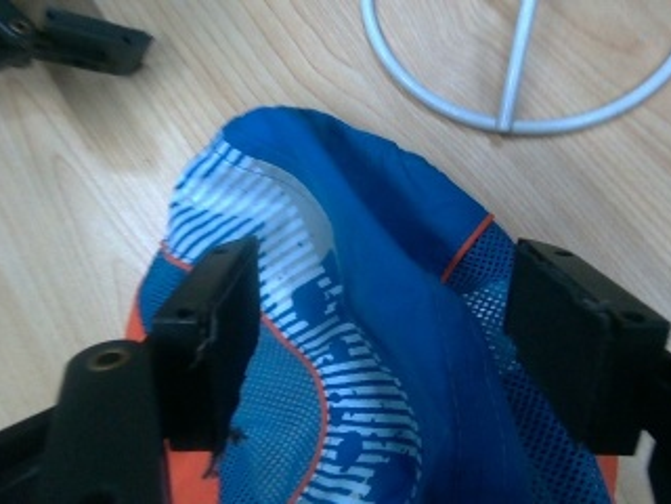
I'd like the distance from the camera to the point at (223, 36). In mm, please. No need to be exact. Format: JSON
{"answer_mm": 205}
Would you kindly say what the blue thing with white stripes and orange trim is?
A fabric item with mesh panels
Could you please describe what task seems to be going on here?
The gripper seems to be positioned to grasp a blue fabric item lying on a wooden surface.
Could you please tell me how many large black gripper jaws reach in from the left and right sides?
There are two large black gripper jaws.
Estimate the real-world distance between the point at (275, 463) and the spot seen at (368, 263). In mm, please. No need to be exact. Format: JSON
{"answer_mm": 89}
